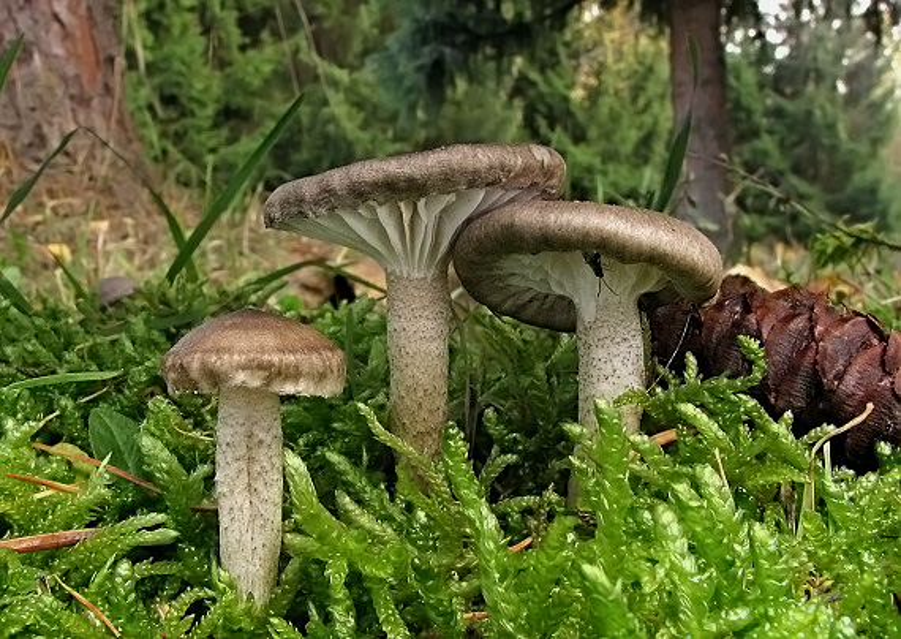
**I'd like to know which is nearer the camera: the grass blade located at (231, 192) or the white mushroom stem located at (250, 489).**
the white mushroom stem

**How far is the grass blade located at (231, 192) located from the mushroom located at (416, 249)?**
about 0.082 meters

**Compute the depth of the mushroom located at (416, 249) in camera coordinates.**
about 0.263 meters

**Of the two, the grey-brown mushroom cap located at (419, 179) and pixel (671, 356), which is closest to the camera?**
the grey-brown mushroom cap located at (419, 179)

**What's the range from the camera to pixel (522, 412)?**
about 0.293 meters

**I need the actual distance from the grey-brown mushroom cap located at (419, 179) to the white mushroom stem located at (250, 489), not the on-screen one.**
about 0.064 meters

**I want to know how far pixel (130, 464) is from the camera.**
about 0.263 meters

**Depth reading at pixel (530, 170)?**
about 0.245 meters

